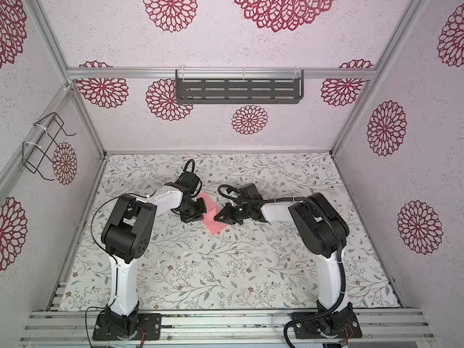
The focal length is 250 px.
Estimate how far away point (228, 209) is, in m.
0.916
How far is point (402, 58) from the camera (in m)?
0.859
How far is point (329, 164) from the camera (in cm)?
119.1
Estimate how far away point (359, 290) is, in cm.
82.6
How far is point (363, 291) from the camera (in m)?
0.824
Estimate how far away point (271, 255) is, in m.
0.906
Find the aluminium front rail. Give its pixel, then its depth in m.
(43, 327), 0.766 m
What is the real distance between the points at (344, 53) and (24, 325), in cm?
142.1
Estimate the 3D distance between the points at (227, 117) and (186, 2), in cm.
48.1
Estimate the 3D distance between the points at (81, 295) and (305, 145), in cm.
116.8
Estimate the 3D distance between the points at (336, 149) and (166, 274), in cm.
100.7
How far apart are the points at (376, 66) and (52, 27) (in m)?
1.180
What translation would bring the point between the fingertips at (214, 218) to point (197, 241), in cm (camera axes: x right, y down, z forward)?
-7.0, 7.7, -6.0
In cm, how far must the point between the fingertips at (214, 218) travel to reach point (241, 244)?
14.9
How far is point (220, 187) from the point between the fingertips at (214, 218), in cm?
15.6
